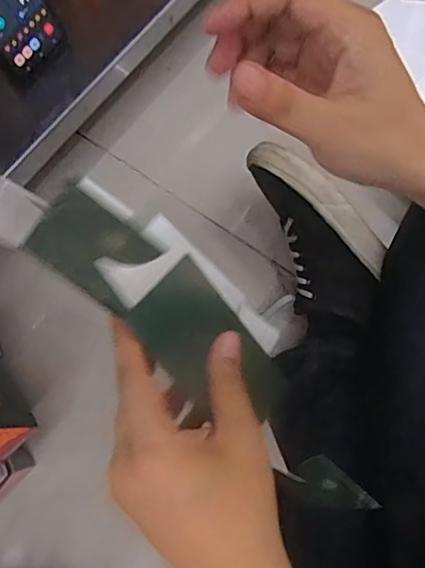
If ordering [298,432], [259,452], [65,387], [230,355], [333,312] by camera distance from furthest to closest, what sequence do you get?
[65,387]
[333,312]
[298,432]
[230,355]
[259,452]

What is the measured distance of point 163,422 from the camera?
0.242 m

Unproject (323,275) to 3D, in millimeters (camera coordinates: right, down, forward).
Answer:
(115, -8, 524)

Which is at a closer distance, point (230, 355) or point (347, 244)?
point (230, 355)

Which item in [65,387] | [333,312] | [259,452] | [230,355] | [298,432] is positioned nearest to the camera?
[259,452]

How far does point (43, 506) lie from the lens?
52.0cm

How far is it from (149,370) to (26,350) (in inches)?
13.71

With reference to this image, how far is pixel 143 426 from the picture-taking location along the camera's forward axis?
0.790 feet

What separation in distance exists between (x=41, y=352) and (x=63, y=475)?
0.137m

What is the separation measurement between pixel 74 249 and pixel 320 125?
5.40 inches

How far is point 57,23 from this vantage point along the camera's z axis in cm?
53.2

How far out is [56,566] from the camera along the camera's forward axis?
1.633ft

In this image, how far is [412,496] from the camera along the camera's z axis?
0.420 meters

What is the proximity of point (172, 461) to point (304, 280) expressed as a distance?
1.068 ft

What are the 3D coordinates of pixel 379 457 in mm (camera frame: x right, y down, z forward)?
(148, 155, 436)

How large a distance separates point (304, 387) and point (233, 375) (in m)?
0.206

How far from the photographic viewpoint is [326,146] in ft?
0.876

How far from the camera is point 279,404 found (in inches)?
17.96

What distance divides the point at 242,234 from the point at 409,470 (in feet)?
1.061

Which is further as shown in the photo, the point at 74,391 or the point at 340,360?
the point at 74,391

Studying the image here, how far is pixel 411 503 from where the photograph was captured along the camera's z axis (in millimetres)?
418

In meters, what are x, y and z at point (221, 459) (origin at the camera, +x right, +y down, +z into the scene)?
(0.005, 0.088, 0.247)
